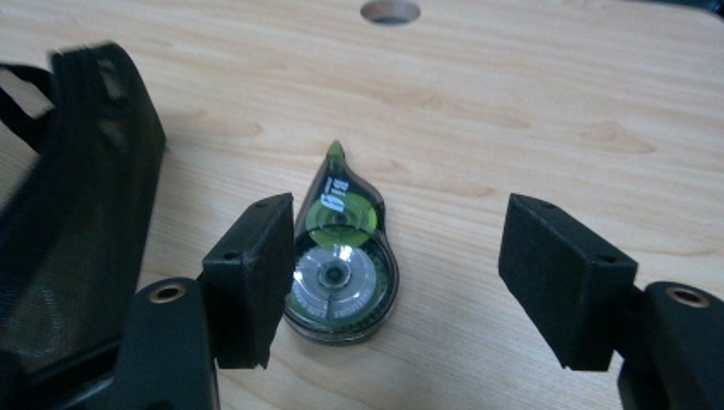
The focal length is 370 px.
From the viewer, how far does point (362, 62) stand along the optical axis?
260mm

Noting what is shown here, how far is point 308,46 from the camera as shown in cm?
27.4

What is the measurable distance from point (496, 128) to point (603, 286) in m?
0.163

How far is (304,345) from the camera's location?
0.470ft

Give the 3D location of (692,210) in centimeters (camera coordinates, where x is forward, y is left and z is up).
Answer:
(17.9, -16.1, -0.3)

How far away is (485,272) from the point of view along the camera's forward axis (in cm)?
16.1

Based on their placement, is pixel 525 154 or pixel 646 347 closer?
pixel 646 347

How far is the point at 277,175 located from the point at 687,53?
0.296 m

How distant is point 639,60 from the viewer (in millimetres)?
257

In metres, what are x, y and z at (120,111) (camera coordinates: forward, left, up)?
(0.163, 0.106, 0.041)

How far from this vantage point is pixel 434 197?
18.6 cm

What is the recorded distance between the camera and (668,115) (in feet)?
0.728

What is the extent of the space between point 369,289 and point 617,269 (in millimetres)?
88

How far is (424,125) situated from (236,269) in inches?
6.77

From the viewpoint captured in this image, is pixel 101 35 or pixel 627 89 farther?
pixel 101 35

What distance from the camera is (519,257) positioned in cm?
9.3

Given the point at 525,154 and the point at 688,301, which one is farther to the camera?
the point at 525,154
